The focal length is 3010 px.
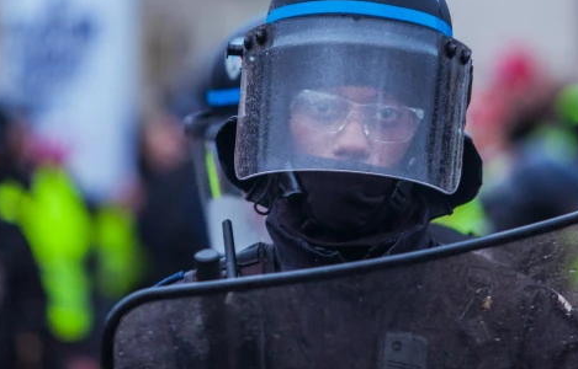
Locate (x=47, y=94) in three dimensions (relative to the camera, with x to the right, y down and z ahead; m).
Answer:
(-1.41, -0.53, 17.60)

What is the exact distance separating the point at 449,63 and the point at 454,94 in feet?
0.20

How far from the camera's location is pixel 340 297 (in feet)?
13.6

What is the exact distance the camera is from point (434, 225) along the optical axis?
565 centimetres

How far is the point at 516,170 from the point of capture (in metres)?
10.9

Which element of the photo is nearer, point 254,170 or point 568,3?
point 254,170

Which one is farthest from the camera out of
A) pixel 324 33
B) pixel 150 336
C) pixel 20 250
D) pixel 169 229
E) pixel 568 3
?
pixel 568 3

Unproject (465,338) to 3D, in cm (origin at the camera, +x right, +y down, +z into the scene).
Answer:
(25, 22, 425)

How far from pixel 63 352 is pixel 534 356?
29.1ft

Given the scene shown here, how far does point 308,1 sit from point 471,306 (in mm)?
822

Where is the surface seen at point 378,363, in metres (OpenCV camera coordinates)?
(0.12, 0.25, 4.16)

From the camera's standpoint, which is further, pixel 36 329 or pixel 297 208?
pixel 36 329

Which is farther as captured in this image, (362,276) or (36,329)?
(36,329)

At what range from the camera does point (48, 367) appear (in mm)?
12128

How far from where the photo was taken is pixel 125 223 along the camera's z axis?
60.6 ft

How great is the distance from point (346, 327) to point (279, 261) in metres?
0.84

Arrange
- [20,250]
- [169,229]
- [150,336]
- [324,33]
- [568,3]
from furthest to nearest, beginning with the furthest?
[568,3] → [169,229] → [20,250] → [324,33] → [150,336]

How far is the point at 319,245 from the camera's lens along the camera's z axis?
4814 millimetres

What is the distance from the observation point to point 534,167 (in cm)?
1059

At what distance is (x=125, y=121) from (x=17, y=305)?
6057 mm

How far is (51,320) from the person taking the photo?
12.4 m

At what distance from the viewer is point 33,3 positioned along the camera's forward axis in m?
18.0

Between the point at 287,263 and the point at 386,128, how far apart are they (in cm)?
29
